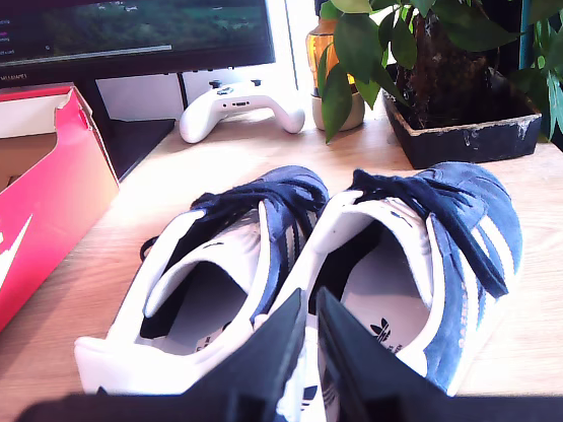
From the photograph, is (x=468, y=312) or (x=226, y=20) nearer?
(x=468, y=312)

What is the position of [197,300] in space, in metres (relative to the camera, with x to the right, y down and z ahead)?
(-0.047, 0.050, 0.260)

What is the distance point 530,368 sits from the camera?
0.24 metres

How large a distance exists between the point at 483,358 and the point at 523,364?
21 mm

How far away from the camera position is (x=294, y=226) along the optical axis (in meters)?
0.28

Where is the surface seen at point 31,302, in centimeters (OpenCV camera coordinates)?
(-18.9, 7.0, 36.4)

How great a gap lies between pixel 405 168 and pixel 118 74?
0.30 metres

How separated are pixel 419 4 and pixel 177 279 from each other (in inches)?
10.74

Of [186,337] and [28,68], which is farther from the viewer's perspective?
[28,68]

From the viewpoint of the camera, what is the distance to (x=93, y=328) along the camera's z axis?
12.91 inches

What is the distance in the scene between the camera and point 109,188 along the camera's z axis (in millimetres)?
455

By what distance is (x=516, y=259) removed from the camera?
271 millimetres

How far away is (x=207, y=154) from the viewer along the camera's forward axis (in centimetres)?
54.8

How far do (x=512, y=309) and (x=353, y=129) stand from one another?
316 mm

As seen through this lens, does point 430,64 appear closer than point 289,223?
No

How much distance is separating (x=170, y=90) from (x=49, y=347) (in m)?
0.42

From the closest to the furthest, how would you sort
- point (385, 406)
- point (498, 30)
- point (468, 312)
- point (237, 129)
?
1. point (385, 406)
2. point (468, 312)
3. point (498, 30)
4. point (237, 129)

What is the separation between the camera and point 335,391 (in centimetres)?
9.6

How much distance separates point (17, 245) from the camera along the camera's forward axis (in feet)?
1.10

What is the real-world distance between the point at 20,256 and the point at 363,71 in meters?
0.32

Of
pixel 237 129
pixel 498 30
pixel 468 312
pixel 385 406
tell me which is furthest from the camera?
pixel 237 129

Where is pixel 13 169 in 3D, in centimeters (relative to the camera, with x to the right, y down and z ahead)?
(-27.9, -4.3, 49.8)

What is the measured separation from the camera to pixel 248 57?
1.449 ft
